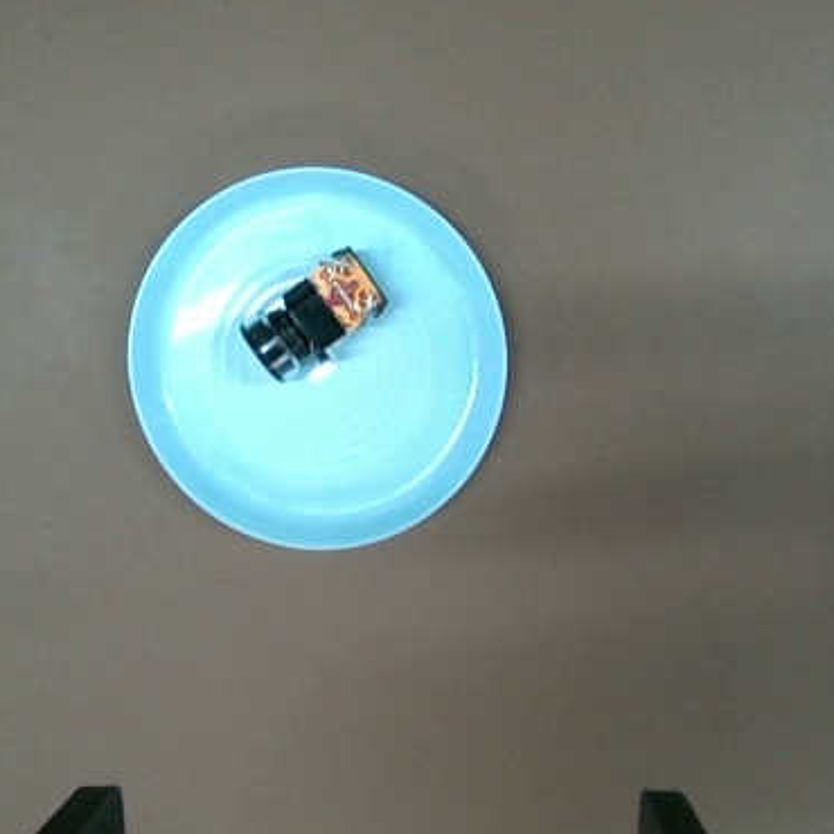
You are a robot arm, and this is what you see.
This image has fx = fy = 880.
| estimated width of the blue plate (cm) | 18.4 |
